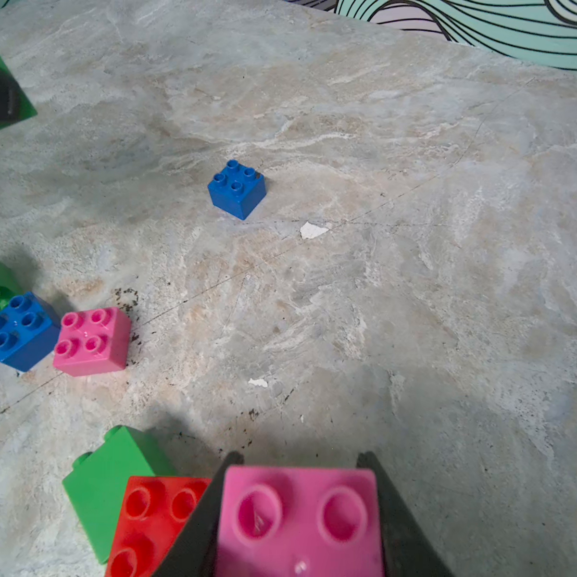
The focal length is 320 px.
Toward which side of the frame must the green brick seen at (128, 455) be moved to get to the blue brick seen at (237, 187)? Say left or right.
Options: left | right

right

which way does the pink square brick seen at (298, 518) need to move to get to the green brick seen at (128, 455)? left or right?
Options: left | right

left

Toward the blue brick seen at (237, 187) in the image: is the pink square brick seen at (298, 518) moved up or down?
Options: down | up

up

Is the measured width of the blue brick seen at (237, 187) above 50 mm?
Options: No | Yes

No

